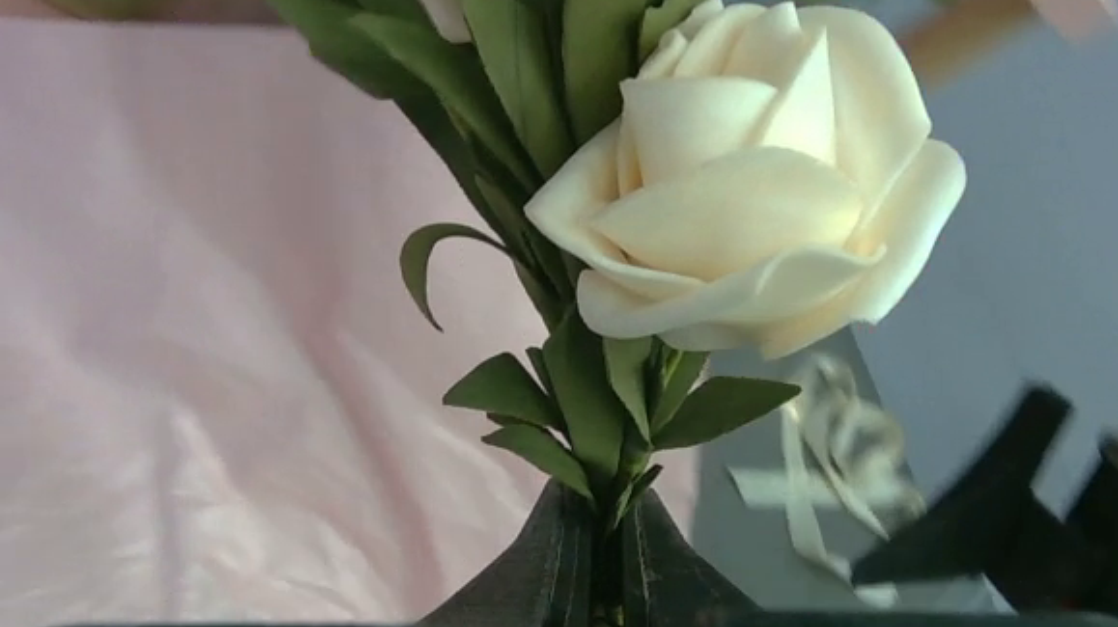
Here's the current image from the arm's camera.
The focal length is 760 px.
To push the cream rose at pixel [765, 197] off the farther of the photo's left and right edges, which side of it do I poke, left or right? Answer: right
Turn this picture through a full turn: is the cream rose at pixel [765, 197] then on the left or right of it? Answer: right
